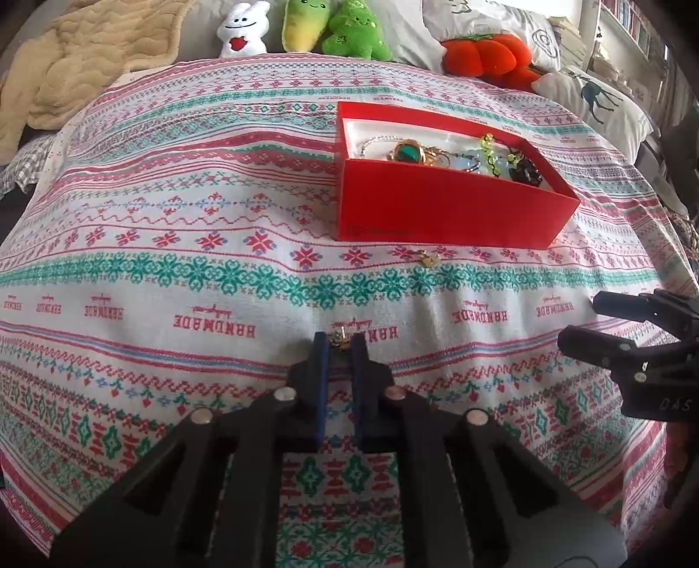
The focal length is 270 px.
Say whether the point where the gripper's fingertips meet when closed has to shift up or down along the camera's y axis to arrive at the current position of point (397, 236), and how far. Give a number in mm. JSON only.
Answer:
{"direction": "up", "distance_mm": 59}

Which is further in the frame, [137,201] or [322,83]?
[322,83]

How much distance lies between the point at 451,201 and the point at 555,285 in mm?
107

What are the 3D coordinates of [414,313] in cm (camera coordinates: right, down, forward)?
(3.9, 1.9, 13.3)

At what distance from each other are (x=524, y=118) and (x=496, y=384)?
1.607 ft

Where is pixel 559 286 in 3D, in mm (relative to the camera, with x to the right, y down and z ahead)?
(165, 8, 149)

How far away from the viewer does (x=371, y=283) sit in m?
0.142

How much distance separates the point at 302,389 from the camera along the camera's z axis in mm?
81

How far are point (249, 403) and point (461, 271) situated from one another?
0.135 metres

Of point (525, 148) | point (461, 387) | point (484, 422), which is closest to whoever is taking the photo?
point (484, 422)

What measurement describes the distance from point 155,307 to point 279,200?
9.9 centimetres

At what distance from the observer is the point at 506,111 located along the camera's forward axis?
344 mm

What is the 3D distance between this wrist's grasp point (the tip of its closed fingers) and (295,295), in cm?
3.3

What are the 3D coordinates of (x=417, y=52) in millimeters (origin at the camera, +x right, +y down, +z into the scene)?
(224, -628, 538)

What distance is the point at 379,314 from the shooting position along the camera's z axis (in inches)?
5.19

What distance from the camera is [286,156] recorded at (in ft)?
0.669

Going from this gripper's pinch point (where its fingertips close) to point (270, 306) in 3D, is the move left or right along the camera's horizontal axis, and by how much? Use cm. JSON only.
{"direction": "left", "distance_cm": 3.1}

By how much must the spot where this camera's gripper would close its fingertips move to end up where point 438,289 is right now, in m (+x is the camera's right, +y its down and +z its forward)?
(0.056, -0.027, 0.012)

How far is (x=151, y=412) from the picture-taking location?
0.086 m

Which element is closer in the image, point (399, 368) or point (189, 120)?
point (399, 368)

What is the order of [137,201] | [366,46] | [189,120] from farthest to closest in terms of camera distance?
[366,46]
[189,120]
[137,201]

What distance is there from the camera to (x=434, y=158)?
0.163m

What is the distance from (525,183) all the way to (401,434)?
18.2 centimetres

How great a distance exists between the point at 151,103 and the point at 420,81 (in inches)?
16.96

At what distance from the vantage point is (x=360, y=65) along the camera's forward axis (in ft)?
1.084

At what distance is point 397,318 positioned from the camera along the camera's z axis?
0.131 meters

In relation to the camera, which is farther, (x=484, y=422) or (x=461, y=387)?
(x=461, y=387)
